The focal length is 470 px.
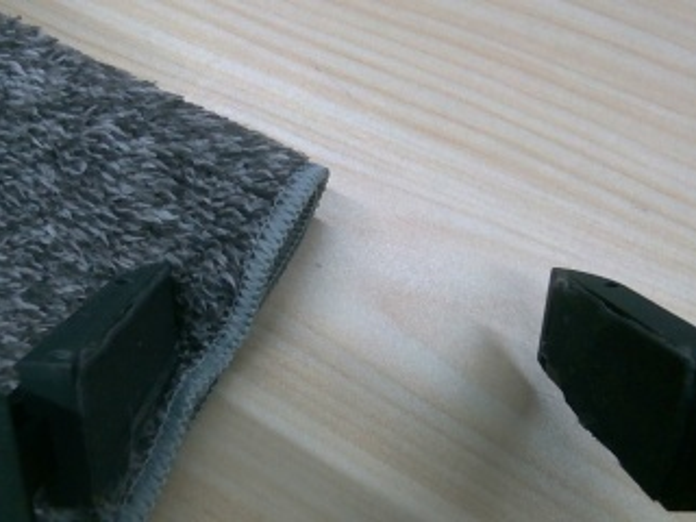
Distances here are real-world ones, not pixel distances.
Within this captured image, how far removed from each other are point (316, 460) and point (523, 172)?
0.092m

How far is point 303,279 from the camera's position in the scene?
0.114 m

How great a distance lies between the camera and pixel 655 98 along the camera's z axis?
0.148 m

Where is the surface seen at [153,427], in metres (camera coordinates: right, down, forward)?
(-0.034, 0.029, 0.080)

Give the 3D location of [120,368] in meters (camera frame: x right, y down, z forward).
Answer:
(-0.033, 0.016, 0.067)

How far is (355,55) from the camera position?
0.145 meters

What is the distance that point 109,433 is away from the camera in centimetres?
6.4

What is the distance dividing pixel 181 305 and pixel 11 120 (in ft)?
0.179

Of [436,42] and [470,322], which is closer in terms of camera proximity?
[470,322]

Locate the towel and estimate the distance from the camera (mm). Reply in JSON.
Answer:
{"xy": [22, 164], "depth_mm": 94}

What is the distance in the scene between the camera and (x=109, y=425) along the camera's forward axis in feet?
0.211

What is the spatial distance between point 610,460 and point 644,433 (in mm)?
41

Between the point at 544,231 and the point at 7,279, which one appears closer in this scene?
the point at 7,279

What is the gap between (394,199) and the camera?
0.126 meters

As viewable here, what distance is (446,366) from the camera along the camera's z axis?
109mm

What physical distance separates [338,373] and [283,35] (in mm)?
105

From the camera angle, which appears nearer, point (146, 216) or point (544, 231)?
point (146, 216)

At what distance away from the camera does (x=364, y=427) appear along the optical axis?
0.102 m
